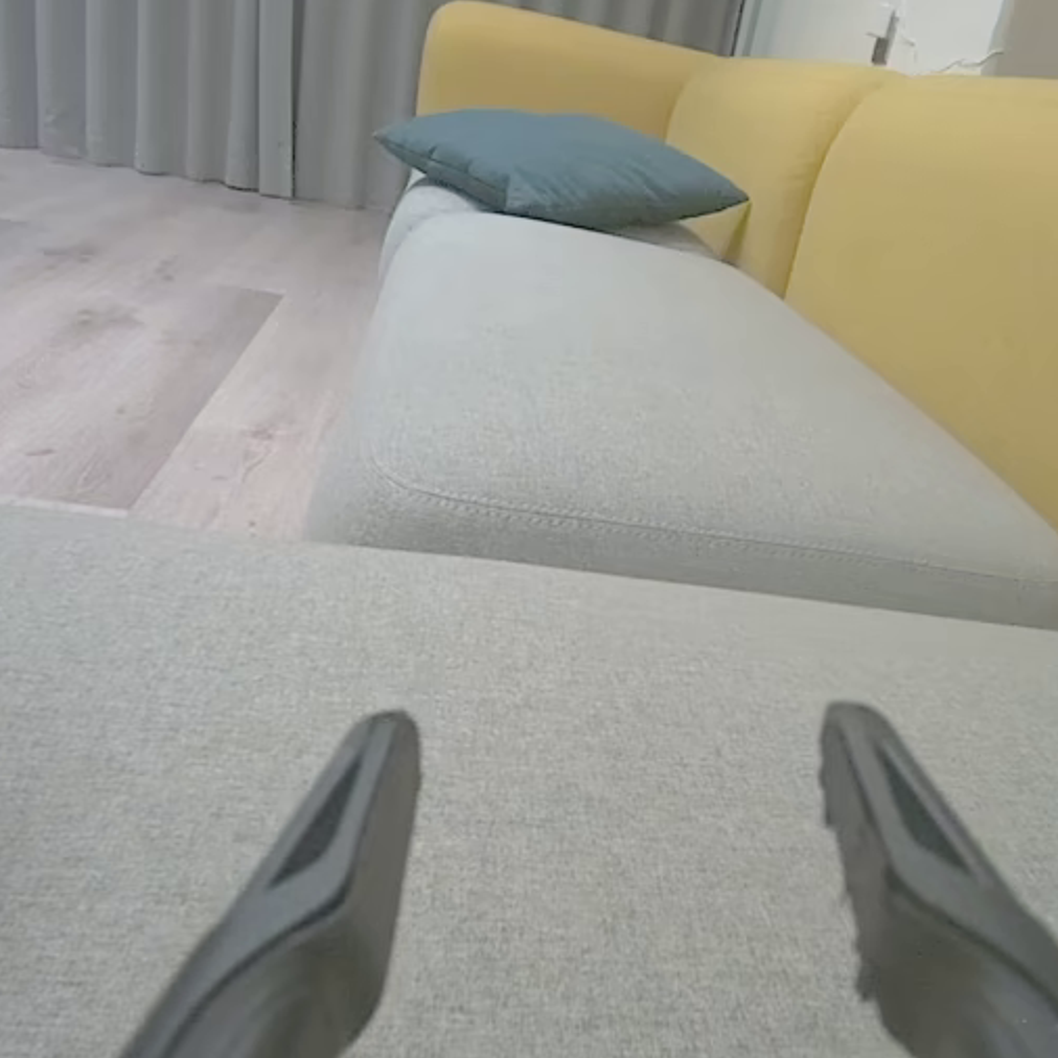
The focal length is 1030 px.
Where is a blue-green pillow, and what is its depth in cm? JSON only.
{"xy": [571, 170], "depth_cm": 161.2}
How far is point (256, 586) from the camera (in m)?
0.41
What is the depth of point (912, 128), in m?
1.26
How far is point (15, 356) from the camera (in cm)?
160.4
